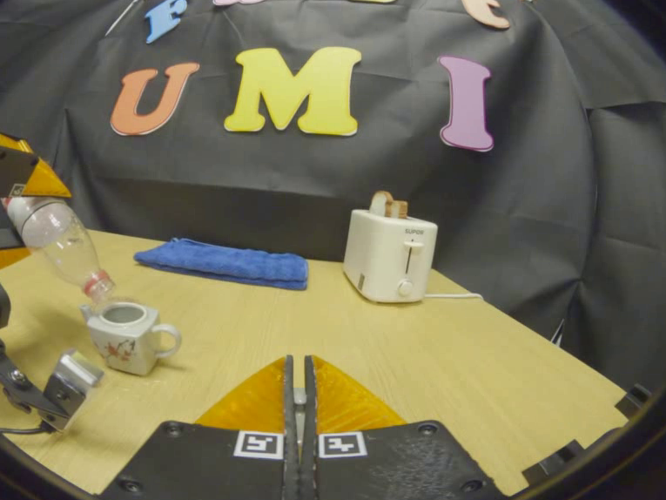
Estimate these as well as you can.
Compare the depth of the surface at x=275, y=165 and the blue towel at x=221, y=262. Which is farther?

the surface at x=275, y=165

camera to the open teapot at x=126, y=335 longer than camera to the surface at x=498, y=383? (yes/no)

no

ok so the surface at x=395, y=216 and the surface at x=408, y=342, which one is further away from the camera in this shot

the surface at x=395, y=216

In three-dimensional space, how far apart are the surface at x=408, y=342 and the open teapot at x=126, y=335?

330 millimetres

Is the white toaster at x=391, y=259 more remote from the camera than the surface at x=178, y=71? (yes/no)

no

